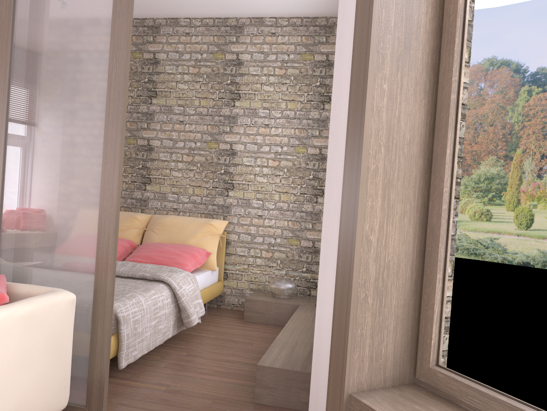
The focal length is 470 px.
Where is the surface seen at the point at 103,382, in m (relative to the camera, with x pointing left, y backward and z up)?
(0.88, -2.47, -0.92)

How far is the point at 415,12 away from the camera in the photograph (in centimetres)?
204

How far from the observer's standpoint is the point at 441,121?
81.5 inches

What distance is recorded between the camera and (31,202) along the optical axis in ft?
8.43

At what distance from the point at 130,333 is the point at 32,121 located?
1.47m

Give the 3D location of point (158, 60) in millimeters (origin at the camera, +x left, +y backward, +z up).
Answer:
(1327, -5462, 1666)

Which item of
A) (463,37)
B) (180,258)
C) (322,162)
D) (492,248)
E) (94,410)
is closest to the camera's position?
(492,248)

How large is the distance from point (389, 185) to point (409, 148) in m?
0.20

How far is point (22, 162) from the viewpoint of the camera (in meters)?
2.58

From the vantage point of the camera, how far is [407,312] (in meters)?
2.10

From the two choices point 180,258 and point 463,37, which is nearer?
point 463,37

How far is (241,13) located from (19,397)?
434cm

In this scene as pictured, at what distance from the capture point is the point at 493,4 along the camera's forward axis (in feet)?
6.22

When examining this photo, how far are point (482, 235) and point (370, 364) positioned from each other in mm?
711

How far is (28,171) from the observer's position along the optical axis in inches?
101

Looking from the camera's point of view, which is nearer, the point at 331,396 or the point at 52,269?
the point at 331,396

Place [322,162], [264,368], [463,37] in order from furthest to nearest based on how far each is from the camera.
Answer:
1. [322,162]
2. [264,368]
3. [463,37]

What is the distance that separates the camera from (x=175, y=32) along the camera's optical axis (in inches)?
213

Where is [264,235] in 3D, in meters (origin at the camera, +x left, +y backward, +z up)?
(0.10, -5.20, -0.33)

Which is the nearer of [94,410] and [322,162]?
[94,410]

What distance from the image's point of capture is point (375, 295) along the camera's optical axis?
2016 mm

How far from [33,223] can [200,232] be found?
2.57 m

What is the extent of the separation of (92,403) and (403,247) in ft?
5.85
